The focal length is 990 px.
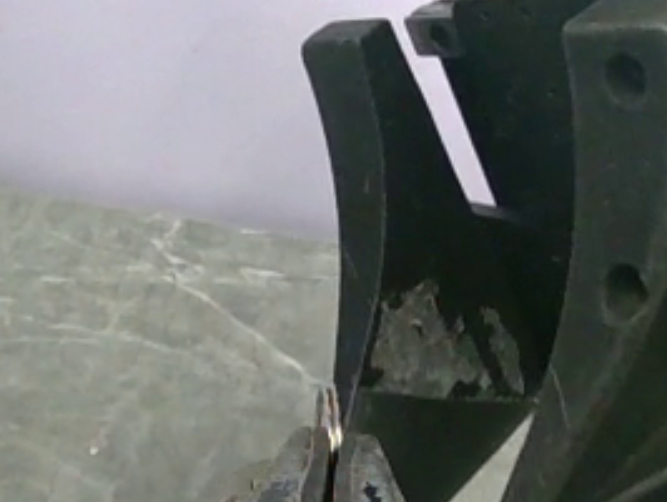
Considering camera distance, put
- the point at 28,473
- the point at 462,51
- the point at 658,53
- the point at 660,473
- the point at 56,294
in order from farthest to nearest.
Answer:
1. the point at 56,294
2. the point at 28,473
3. the point at 462,51
4. the point at 660,473
5. the point at 658,53

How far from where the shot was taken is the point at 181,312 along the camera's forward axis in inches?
24.41

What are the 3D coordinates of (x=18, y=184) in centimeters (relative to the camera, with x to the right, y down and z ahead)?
(-26.0, -5.3, 83.2)

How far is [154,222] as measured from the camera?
729 millimetres

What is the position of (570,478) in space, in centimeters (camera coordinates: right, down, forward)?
(4.0, 3.8, 16.0)

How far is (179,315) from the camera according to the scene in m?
0.62

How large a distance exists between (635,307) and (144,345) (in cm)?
46.1

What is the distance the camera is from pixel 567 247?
0.681ft

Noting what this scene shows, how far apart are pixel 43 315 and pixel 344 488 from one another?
525 mm

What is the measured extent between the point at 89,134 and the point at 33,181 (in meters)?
0.07

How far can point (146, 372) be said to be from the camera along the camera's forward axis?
0.56 m

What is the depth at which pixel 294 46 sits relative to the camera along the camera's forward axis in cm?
72.3

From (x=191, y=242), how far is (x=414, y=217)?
510 mm

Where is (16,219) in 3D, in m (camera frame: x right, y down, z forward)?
(-0.227, -0.021, 0.719)

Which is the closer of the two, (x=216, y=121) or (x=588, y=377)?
(x=588, y=377)

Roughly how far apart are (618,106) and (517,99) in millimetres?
46

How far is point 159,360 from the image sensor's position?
0.57 m

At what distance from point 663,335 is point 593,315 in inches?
0.73

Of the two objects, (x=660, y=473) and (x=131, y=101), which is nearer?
(x=660, y=473)

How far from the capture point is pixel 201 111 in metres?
0.76

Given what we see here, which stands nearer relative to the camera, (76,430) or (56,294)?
(76,430)

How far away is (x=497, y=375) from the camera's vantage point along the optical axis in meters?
0.23

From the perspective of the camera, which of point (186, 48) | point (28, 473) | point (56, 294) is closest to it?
point (28, 473)
